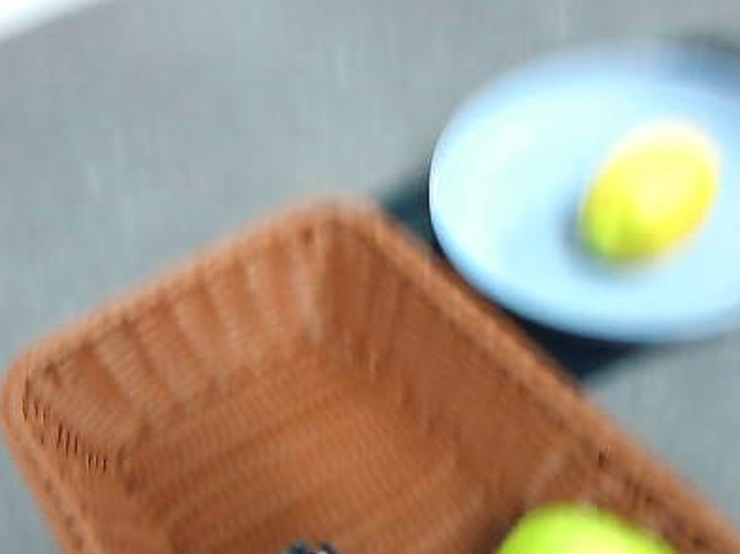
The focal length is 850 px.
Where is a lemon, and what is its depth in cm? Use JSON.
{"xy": [648, 196], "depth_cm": 41.3}
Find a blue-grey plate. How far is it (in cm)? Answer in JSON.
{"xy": [518, 153], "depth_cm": 51.2}
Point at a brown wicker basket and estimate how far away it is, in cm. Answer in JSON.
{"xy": [309, 385], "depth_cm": 41.9}
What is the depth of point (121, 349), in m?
0.395
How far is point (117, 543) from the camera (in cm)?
33.4
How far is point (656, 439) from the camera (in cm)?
39.0
